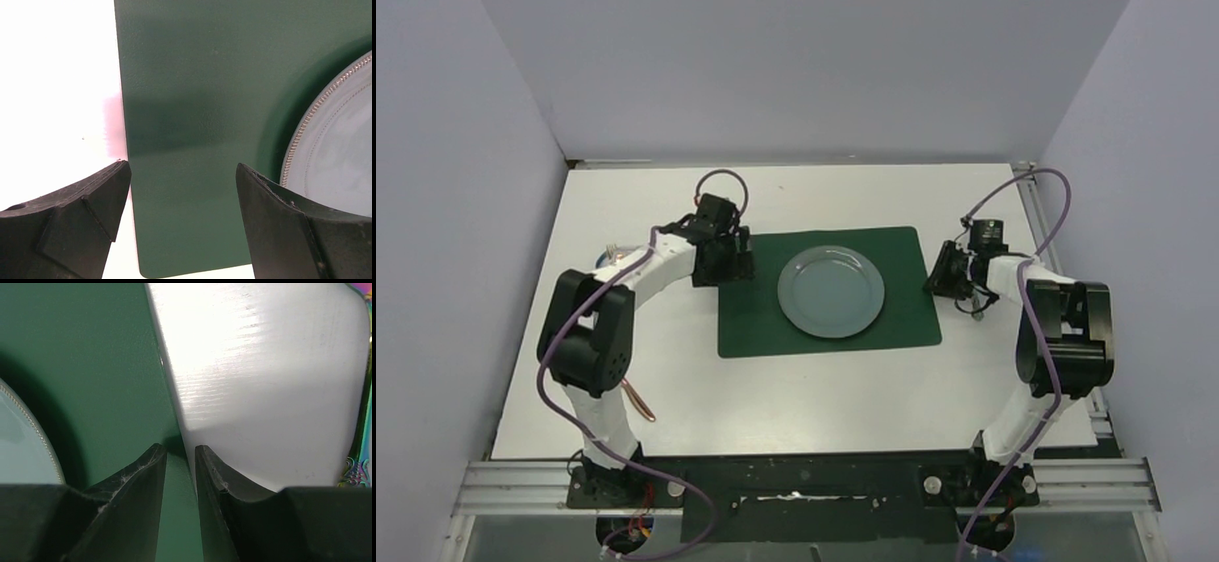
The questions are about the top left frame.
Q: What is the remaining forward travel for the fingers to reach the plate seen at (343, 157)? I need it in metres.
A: Approx. 0.042 m.
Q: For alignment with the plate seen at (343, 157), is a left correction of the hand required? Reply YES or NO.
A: NO.
